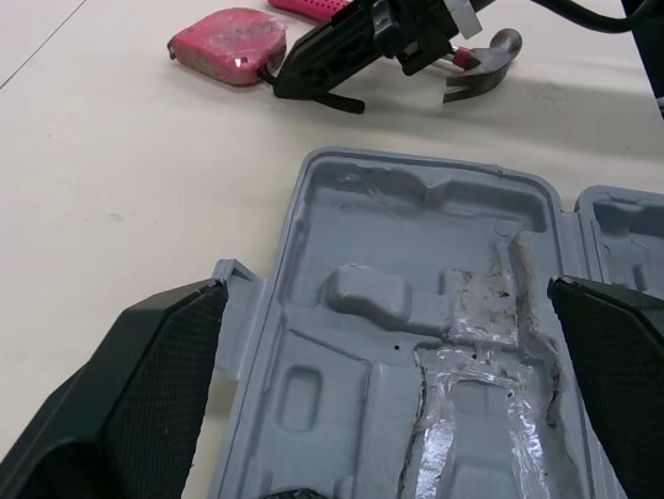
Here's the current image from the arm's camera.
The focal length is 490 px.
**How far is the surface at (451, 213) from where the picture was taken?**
Approx. 231mm

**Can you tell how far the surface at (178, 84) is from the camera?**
Approx. 308mm

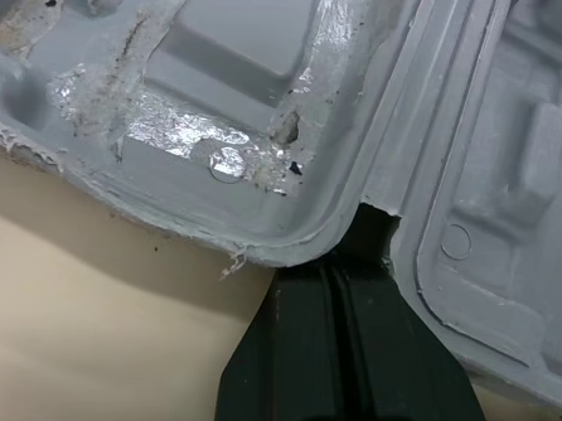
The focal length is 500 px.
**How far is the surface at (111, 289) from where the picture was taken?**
Approx. 102mm

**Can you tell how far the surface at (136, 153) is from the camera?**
Approx. 92mm

